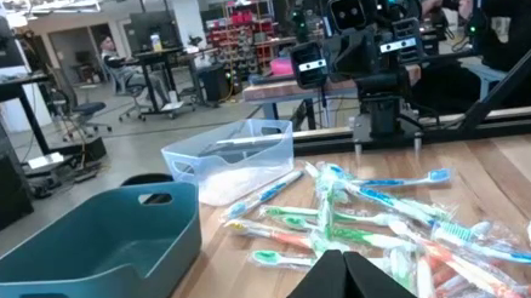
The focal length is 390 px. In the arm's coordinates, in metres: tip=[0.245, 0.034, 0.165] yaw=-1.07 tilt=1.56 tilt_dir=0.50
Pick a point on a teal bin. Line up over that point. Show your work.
Teal bin: pixel (85, 281)
Spot straight below the gripper: below the picture
Offset right in the picture ≈ -0.200 m
Offset up in the picture ≈ 0.171 m
Picture right, in the arm's axes = (cos(yaw), sin(yaw)) = (cos(-1.07), sin(-1.07)) = (0.480, -0.877)
Picture up, in the arm's axes = (-sin(yaw), cos(yaw)) = (0.877, 0.480)
Move = offset right * picture right + offset up * picture up = -0.200 * (0.480, -0.877) + 0.171 * (0.877, 0.480) = (0.054, 0.257) m
New position = tip + move = (0.245, 0.034) + (0.054, 0.257) = (0.299, 0.291) m
Distance to move = sqrt(0.054^2 + 0.257^2) = 0.263 m
Lined up before moving (within 0.02 m)? 0.263 >= 0.02, so no
